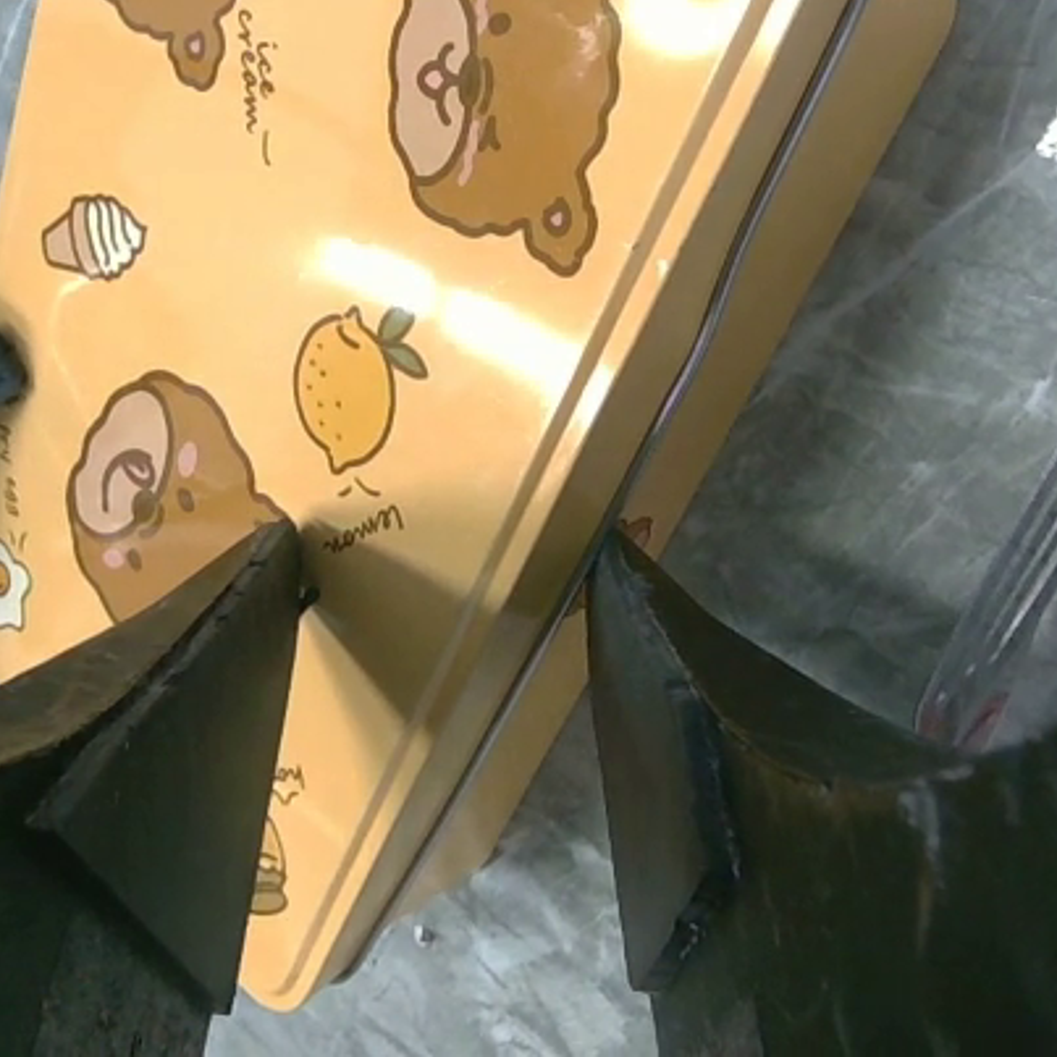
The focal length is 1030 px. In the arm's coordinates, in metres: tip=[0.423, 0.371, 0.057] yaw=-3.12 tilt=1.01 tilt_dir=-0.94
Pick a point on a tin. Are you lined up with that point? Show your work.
Tin: at (457, 140)
Going straight down, the gripper lands at: (439, 550)
Offset right in the image ≈ 0.018 m
Offset up in the image ≈ 0.054 m
Image right, in the arm's axes = (cos(yaw), sin(yaw)) = (cos(-3.12), sin(-3.12)) = (-1.000, -0.022)
Image up, in the arm's axes = (-sin(yaw), cos(yaw)) = (0.022, -1.000)
Move = offset right × image right + offset up × image up = 0.018 × (-1.000, -0.022) + 0.054 × (0.022, -1.000) = (-0.017, -0.054) m
Goal = tip + move = (0.423, 0.371) + (-0.017, -0.054) = (0.406, 0.317) m
Distance to move = √((-0.017)² + (-0.054)²) = 0.057 m
Lined up (within 0.02 m)? 0.057 ≥ 0.02, so no
